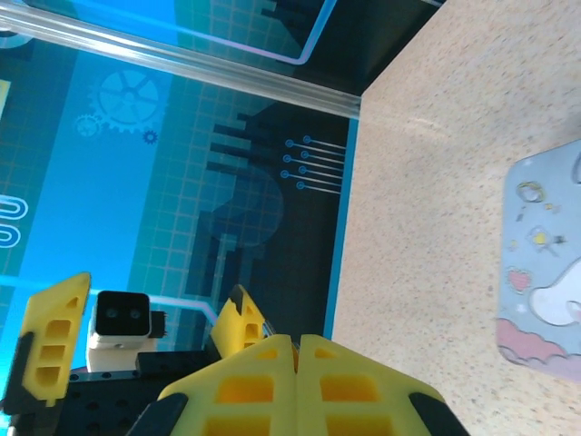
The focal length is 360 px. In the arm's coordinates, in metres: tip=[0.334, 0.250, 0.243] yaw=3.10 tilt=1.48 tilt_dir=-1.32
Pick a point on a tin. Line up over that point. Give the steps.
Tin: pixel (545, 263)
Spot straight below the gripper: right of the picture
Gap right in the picture ~ -0.025 m
Gap up in the picture ~ 0.085 m
Picture right, in the arm's axes = (cos(yaw), sin(yaw)) = (cos(3.10), sin(3.10)) = (-0.999, 0.042)
Picture up, in the arm's axes = (-sin(yaw), cos(yaw)) = (-0.042, -0.999)
Move = gap right * picture right + gap up * picture up = -0.025 * (-0.999, 0.042) + 0.085 * (-0.042, -0.999) = (0.021, -0.086) m
Goal = tip + move = (0.334, 0.250) + (0.021, -0.086) = (0.355, 0.164) m
Length of the move = sqrt(0.021**2 + (-0.086)**2) = 0.089 m
Lined up before moving (within 0.02 m)? 0.089 >= 0.02, so no
